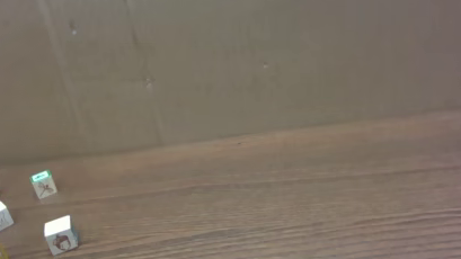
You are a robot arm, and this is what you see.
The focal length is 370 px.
The cube at 60,233 — depth? [centimetres] No need to be exact. -> That's 42 cm.
I'm wondering whether the cube at 60,233 is less wide than 1.7 cm. -> nope
